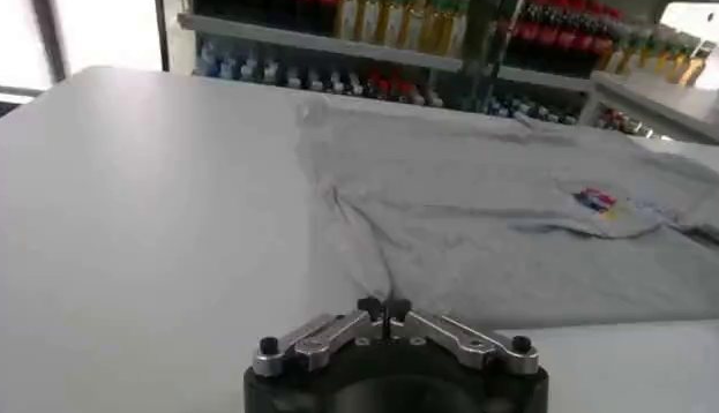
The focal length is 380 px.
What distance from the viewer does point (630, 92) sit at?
42.17 inches

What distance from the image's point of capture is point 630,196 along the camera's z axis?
43.4 cm

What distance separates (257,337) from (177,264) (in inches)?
2.89

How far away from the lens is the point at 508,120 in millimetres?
585

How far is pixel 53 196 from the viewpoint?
0.26m

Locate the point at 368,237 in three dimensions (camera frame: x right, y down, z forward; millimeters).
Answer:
(7, 23, 280)

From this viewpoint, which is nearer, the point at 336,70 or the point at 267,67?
the point at 267,67

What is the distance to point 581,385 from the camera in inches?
8.18

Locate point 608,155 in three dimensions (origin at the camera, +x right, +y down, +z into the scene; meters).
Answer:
(0.354, -0.073, 0.538)

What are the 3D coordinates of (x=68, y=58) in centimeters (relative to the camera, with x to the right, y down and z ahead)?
(-127.1, -64.7, 166.1)

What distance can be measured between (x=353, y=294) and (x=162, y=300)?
4.27 inches

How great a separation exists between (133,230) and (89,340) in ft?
0.28

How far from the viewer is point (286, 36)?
1142mm

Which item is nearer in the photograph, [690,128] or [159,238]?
[159,238]

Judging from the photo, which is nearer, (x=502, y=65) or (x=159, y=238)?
(x=159, y=238)

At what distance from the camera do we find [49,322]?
0.605ft

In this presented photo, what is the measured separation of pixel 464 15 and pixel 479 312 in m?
1.23

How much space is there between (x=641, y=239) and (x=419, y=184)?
215 millimetres

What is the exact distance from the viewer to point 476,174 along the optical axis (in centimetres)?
40.7

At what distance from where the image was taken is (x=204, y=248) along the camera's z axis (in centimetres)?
24.5

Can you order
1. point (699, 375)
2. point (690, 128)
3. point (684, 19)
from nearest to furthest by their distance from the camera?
point (699, 375) → point (690, 128) → point (684, 19)

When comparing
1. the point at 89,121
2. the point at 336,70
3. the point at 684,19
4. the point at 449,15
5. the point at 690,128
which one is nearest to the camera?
the point at 89,121

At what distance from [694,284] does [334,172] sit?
12.46 inches
